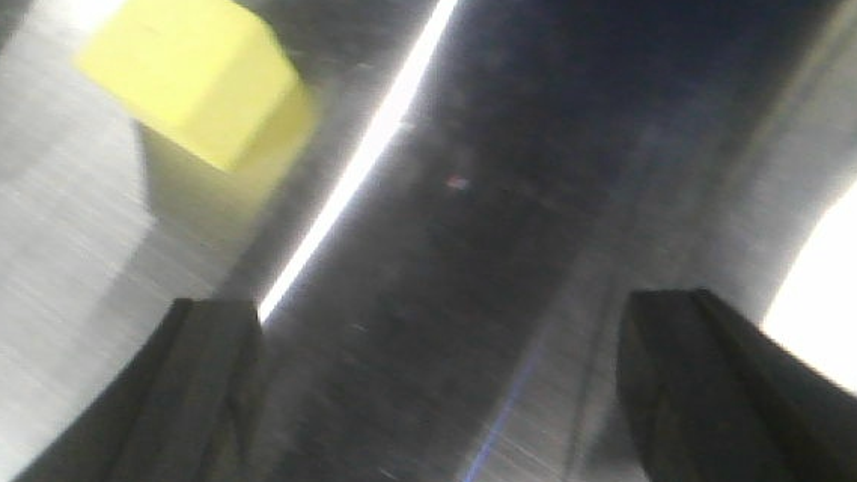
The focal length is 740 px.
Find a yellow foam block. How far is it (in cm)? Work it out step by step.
Position in the image: (198, 68)
Endpoints: (122, 6), (264, 122)
Apparent size = sqrt((264 - 122)^2 + (122 - 6)^2) = 183 px
Actual size: about 8.1 cm
Depth = focal length * actual size / apparent size = 740 * 8.1 / 183 = 32.8 cm
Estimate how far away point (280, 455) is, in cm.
30.9
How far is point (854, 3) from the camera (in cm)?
39.7
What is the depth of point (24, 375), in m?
0.32
